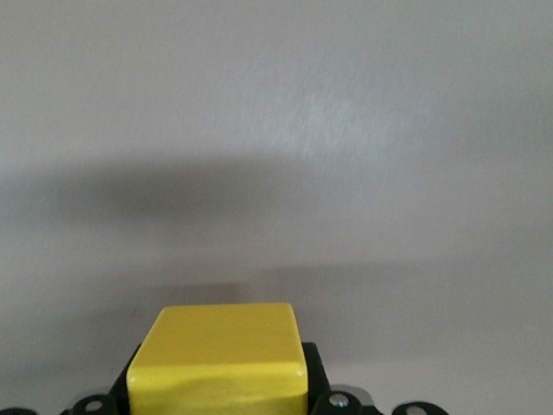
In camera coordinates, the block at pixel (x=217, y=384) has a depth of 111 millimeters.
In camera coordinates, the surface at (x=10, y=305) has a depth of 195 millimeters.
In camera coordinates, the surface at (x=225, y=379) has a depth of 111 millimeters.
In camera coordinates, the surface at (x=466, y=214) has a depth of 206 millimeters.
In camera coordinates, the surface at (x=344, y=283) has a depth of 205 millimeters.
In camera coordinates, the surface at (x=488, y=122) has a depth of 202 millimeters.
